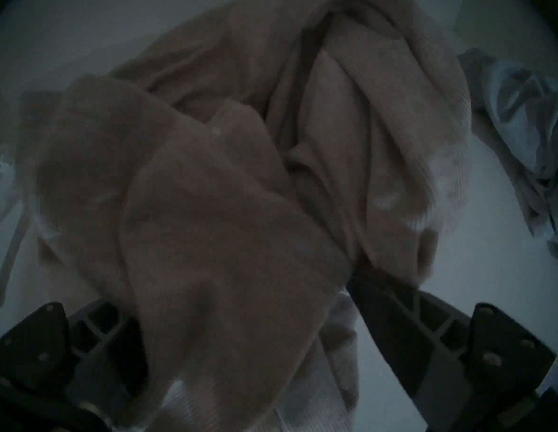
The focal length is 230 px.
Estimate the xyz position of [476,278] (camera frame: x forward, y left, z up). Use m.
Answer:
(0.127, -0.124, -0.039)

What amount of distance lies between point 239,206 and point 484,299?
155 mm

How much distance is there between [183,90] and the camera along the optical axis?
0.390 ft

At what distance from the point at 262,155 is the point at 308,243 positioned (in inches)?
1.65

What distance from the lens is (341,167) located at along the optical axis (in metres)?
0.09

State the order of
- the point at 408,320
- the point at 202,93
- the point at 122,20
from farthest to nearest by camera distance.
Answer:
the point at 122,20 > the point at 202,93 > the point at 408,320

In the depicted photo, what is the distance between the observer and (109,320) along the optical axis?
0.07m

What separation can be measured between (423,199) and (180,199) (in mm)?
87

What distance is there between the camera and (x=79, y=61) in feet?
1.01

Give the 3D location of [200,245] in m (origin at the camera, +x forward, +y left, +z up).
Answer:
(0.084, 0.029, -0.011)

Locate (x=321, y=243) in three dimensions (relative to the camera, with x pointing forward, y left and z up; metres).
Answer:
(0.090, -0.017, -0.011)

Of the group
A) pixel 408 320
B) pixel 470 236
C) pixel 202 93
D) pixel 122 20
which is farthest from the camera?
pixel 122 20

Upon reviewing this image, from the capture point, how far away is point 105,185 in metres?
0.09

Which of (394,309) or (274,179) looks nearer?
(394,309)

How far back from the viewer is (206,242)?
0.277 ft

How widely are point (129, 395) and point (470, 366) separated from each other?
97 millimetres

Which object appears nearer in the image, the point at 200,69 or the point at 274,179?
the point at 274,179

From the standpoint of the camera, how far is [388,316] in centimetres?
7.8

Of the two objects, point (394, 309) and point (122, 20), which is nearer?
point (394, 309)

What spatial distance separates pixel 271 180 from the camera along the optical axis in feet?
0.31

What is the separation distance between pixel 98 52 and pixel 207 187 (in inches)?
17.71

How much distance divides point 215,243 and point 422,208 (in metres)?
0.07

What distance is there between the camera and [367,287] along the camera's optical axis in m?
0.09
